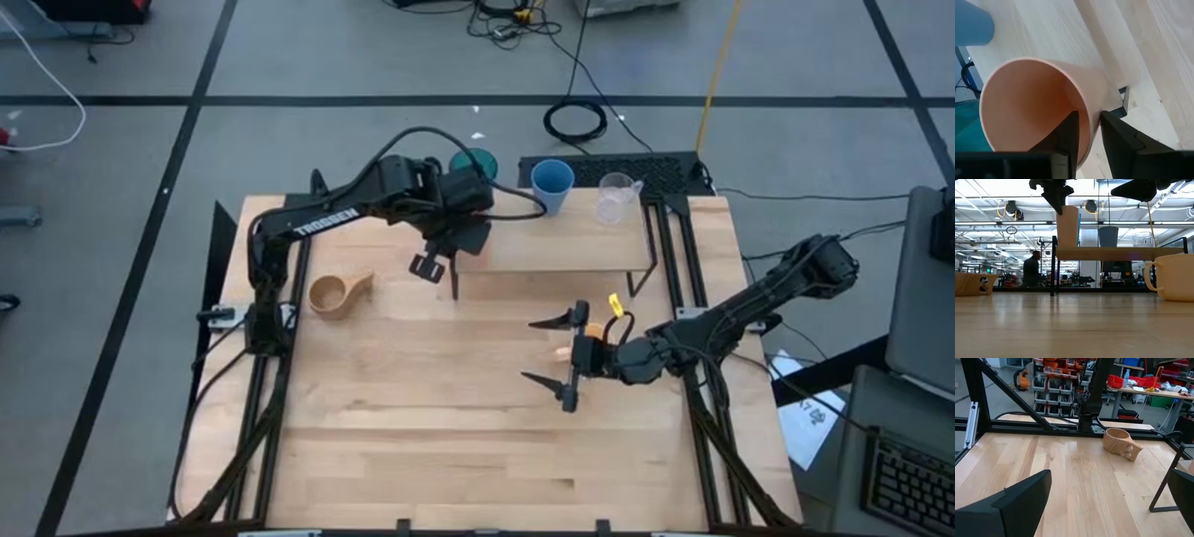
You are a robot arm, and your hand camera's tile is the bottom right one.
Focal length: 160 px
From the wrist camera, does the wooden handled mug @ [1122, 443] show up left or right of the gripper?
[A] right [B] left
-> [A] right
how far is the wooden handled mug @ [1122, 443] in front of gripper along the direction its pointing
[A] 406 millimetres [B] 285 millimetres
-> [A] 406 millimetres
